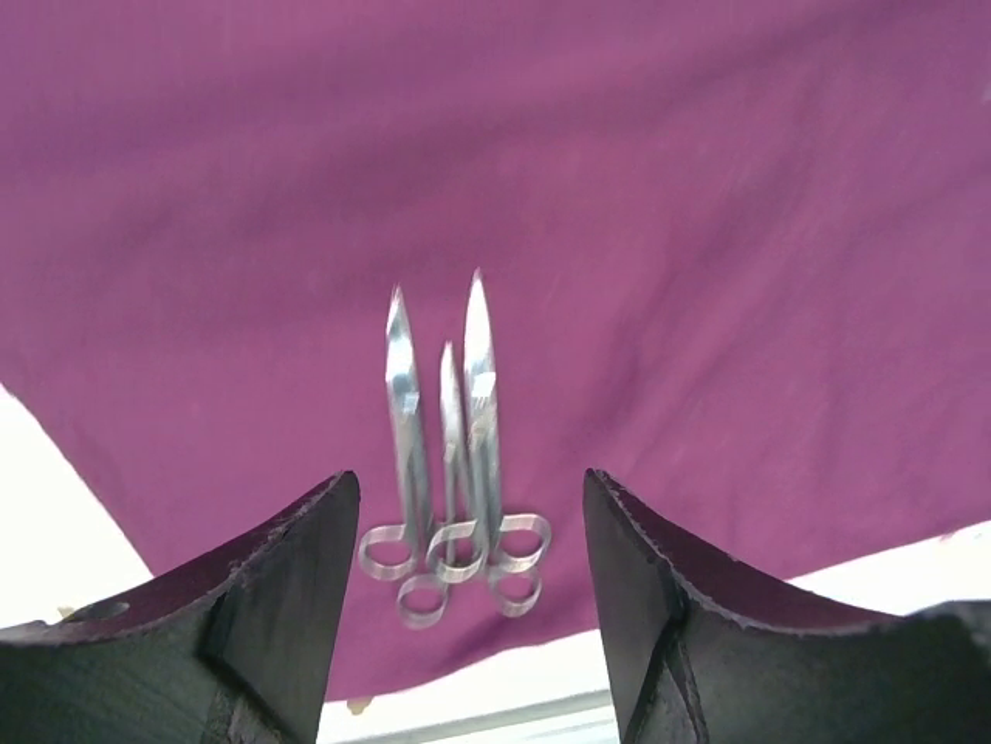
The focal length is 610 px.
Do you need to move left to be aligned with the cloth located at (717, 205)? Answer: No
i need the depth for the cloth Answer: 0.205 metres
